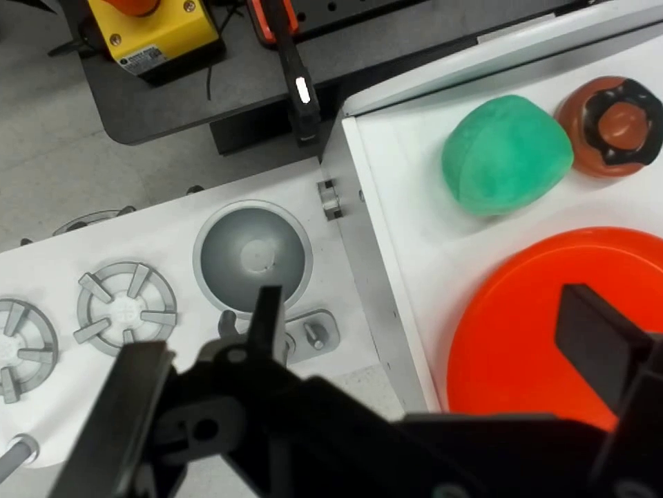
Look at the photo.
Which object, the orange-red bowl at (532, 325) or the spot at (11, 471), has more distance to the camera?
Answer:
the spot at (11, 471)
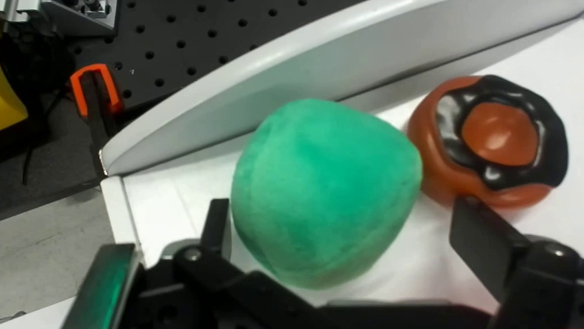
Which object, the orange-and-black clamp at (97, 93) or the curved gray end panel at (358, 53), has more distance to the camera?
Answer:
the orange-and-black clamp
